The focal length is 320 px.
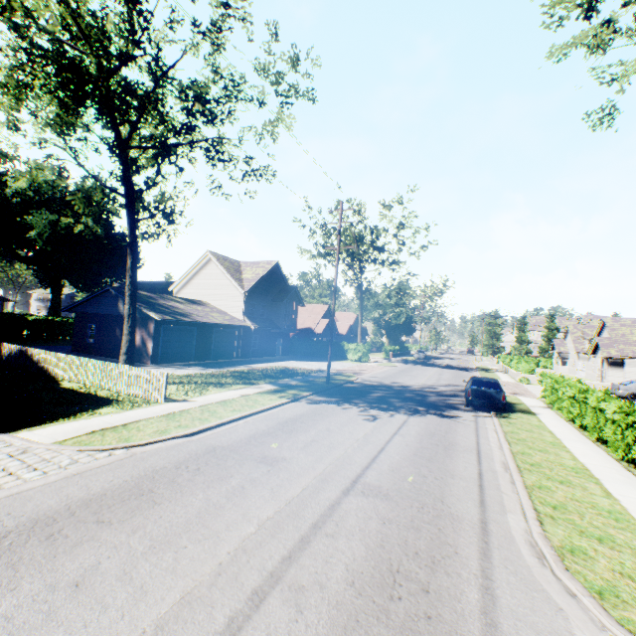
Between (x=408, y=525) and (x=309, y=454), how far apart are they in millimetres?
3571

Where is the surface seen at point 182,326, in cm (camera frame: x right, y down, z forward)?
(-1105, 69, 2591)

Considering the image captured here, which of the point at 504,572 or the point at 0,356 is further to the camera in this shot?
the point at 0,356

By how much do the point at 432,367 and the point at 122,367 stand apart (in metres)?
36.2

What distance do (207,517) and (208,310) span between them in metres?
27.0

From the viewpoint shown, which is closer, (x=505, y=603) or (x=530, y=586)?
(x=505, y=603)

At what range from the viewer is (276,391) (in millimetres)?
17109

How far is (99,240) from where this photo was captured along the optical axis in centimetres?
4844

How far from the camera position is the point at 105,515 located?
5.51m

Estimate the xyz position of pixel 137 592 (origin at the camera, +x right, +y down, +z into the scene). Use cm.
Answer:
(-228, 347, 402)

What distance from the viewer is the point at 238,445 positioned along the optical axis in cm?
923

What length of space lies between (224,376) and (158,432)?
37.9 ft

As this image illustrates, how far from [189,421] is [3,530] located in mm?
5810

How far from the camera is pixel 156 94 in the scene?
1189 cm

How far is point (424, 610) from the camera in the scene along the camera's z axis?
409cm

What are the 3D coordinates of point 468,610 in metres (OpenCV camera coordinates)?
(1.96, 3.81, 4.14)

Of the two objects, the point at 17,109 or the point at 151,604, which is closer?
the point at 151,604

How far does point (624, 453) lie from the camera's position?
10.6 m

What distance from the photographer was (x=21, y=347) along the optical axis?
18016mm

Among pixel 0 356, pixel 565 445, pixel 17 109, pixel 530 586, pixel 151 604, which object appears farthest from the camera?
pixel 0 356

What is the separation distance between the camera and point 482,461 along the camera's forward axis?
9.54m

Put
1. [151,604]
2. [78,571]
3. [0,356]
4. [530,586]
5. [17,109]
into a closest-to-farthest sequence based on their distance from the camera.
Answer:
1. [151,604]
2. [78,571]
3. [530,586]
4. [17,109]
5. [0,356]

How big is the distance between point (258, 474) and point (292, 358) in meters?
30.8
